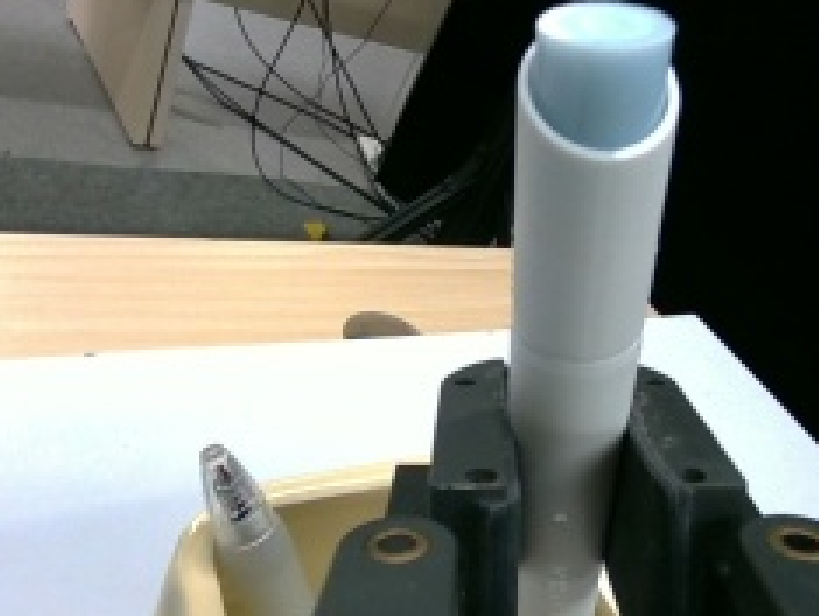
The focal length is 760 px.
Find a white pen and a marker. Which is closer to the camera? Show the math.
White pen: pixel (260, 572), depth ~ 12.1 cm
Marker: pixel (596, 82), depth ~ 6.3 cm
Comparison: 6.3 < 12.1
Closer: marker
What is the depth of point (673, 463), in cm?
8.1
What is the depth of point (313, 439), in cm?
30.4
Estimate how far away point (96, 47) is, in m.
1.740
